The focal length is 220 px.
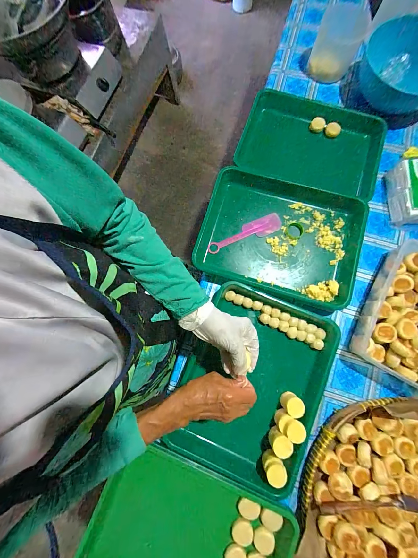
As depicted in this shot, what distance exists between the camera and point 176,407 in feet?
1.12

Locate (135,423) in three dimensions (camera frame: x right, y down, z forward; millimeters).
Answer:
(-108, 212, 328)

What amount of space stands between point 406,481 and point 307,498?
0.637ft

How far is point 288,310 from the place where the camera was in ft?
1.63

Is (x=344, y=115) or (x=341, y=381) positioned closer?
(x=341, y=381)

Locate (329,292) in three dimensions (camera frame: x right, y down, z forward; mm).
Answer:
(275, 31, 510)

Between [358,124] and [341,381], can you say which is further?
[358,124]

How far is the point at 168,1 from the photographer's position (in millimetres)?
1508

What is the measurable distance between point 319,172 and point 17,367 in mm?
809

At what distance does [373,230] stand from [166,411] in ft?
2.00

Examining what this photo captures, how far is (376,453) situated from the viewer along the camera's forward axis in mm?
446

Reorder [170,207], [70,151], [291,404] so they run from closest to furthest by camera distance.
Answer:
[70,151], [291,404], [170,207]

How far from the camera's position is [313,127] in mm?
633

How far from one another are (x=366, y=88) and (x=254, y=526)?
1.06 m

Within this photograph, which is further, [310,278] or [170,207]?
[170,207]

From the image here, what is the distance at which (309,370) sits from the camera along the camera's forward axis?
48.6 cm

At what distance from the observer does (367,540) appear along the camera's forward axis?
0.41m

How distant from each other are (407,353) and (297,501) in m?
0.37

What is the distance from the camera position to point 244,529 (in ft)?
1.40

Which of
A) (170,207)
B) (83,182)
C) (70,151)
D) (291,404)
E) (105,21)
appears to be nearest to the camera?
(70,151)

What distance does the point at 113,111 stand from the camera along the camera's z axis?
1018 millimetres

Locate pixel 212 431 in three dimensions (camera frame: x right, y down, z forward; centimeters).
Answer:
(0.7, 32.6, 48.0)

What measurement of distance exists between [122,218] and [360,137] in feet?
2.22
